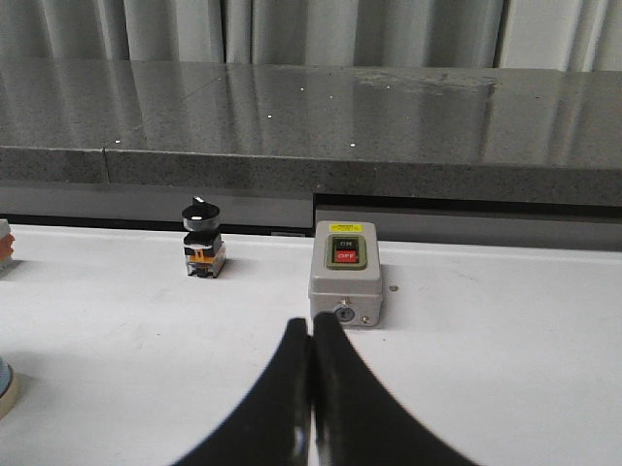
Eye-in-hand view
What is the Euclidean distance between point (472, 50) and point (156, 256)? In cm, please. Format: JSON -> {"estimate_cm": 88.8}
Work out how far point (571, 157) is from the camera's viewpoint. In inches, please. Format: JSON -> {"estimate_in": 19.6}
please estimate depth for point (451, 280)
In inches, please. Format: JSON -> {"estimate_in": 18.3}
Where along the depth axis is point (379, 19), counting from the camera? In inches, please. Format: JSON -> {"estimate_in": 43.5}
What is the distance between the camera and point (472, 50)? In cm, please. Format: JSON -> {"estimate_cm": 107.9}
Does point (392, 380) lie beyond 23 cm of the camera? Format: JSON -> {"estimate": true}
